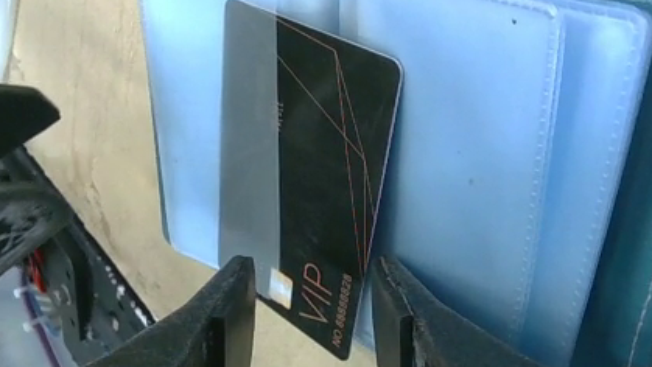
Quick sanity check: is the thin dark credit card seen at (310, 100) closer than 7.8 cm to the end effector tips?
yep
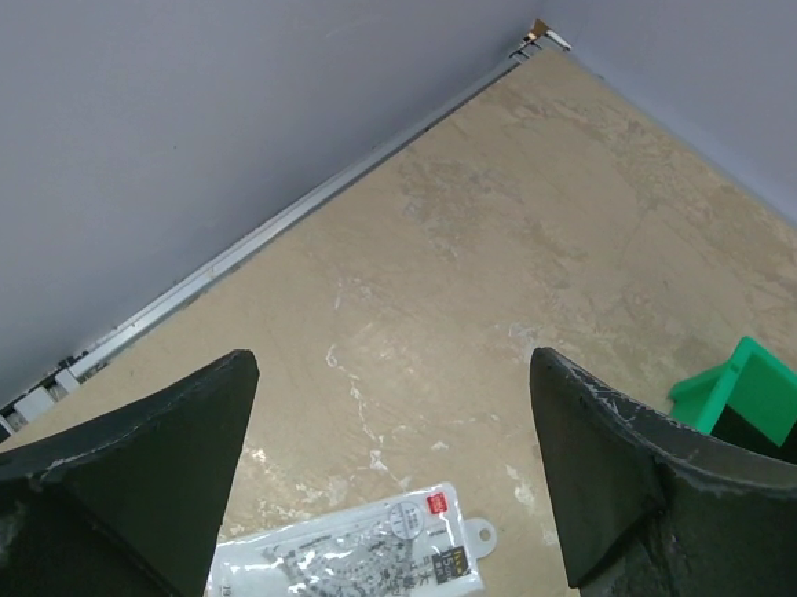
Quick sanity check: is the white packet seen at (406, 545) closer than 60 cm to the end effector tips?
yep
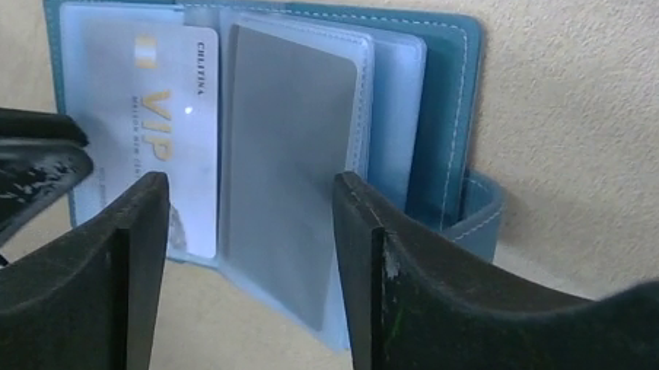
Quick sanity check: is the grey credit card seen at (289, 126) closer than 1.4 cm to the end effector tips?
nope
